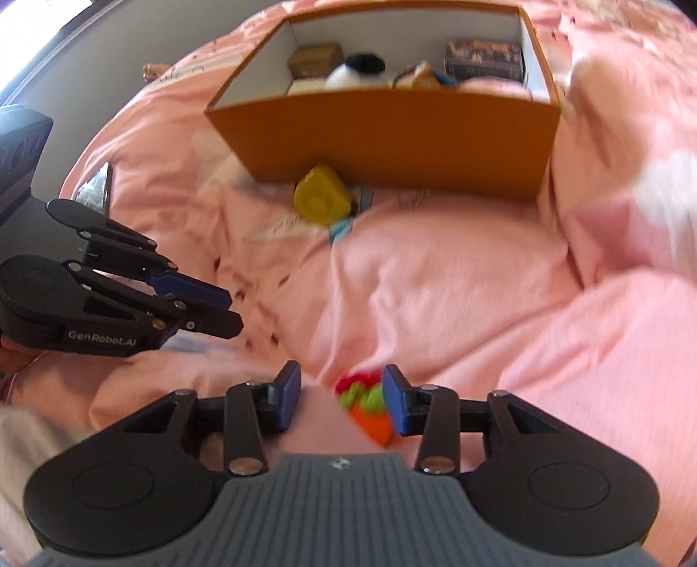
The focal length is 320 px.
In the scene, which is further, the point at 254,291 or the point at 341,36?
the point at 341,36

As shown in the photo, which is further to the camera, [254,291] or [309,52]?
[309,52]

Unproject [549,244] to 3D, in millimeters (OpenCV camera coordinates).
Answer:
(159, -38, 214)

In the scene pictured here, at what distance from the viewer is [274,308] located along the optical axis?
0.280 metres

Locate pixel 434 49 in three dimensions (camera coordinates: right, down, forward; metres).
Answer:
(0.115, -0.305, 0.313)

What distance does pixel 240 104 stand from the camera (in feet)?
0.771

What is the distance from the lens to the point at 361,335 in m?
0.235

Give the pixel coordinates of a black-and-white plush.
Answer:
(355, 72)

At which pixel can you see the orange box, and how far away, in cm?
(392, 139), 23.8 cm

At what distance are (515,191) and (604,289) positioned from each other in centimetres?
11.8

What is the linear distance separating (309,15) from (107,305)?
407 mm

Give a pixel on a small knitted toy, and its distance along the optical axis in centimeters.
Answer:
(366, 405), 18.3 centimeters

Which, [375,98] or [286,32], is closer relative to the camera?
[375,98]

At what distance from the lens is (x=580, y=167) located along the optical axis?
8.52 inches

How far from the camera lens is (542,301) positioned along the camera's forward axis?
0.197 m

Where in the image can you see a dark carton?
[484, 57]

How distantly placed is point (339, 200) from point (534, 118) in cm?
18.2

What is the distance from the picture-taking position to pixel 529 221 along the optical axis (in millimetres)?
235

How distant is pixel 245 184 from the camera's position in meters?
0.336

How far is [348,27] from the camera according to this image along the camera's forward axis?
1.020ft

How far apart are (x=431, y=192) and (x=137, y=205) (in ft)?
0.959

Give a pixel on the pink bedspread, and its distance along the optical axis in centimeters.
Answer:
[435, 284], 22.8 centimeters
